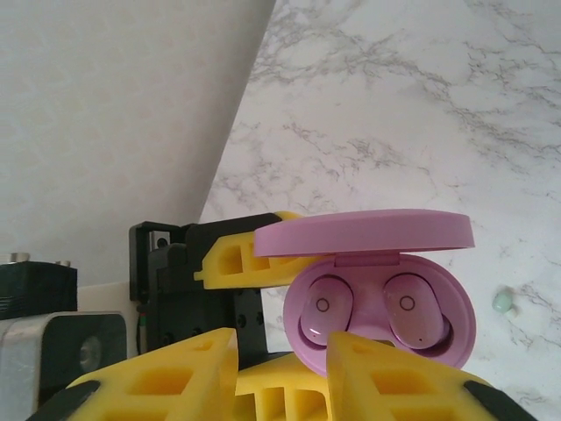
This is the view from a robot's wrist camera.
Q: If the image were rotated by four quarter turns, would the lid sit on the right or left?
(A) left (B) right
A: (B) right
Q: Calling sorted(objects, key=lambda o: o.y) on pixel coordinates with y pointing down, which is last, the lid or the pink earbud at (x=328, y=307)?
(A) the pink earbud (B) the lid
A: (A) the pink earbud
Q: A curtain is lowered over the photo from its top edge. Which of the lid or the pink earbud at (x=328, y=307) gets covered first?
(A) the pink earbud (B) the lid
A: (B) the lid
